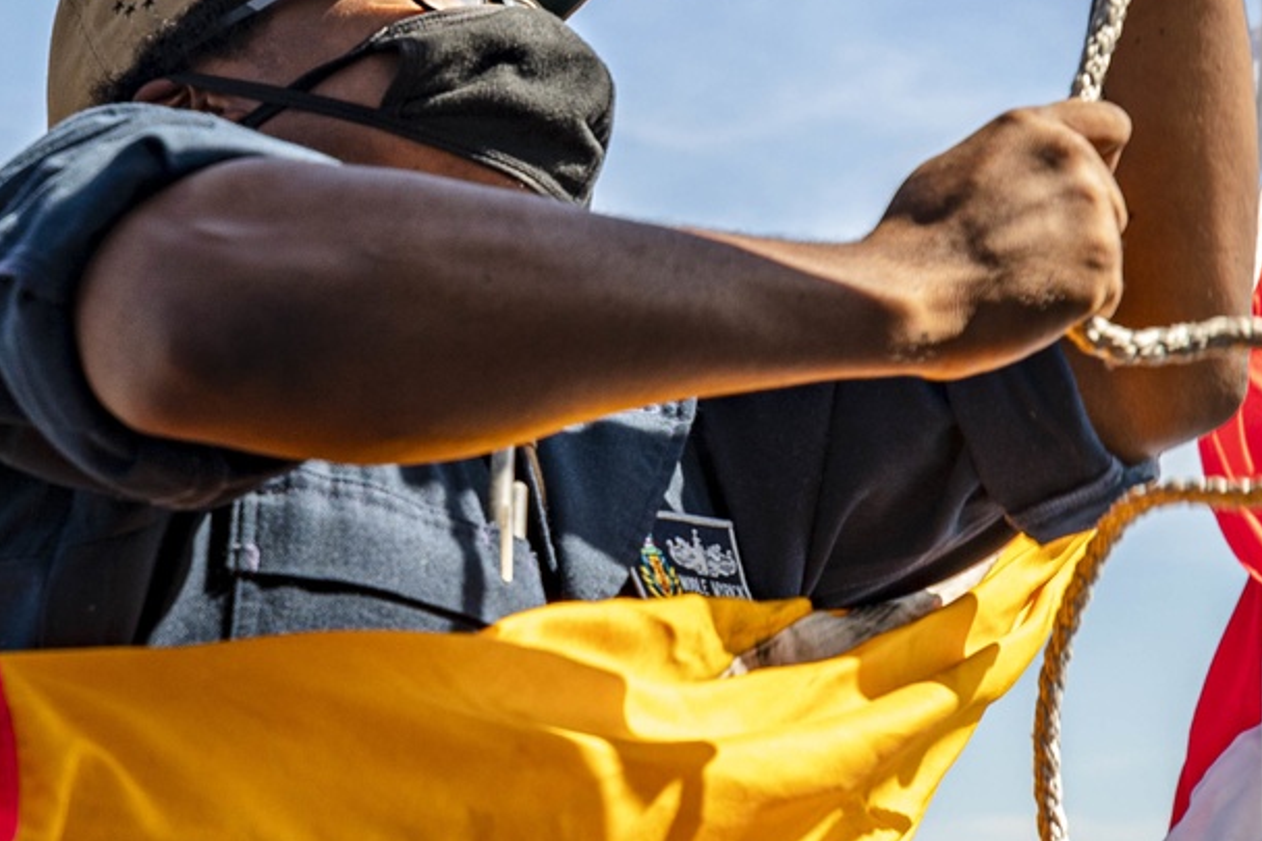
camera range to the black face mask = 136 centimeters
